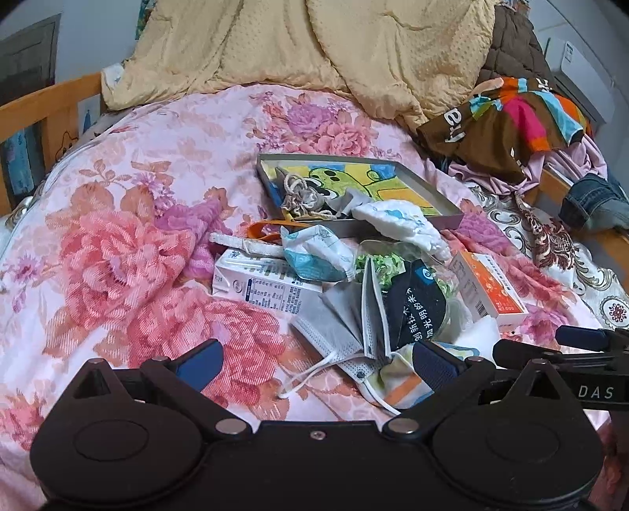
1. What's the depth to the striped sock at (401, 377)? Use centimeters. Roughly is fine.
22 centimeters.
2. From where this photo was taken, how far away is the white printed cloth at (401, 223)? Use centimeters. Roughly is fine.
36 centimeters.
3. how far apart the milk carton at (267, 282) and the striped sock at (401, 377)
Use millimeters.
154 millimeters.
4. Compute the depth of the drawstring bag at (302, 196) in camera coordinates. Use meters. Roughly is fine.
0.39 meters.
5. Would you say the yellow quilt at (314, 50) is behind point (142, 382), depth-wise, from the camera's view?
Yep.
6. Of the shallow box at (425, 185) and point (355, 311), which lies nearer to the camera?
Point (355, 311).
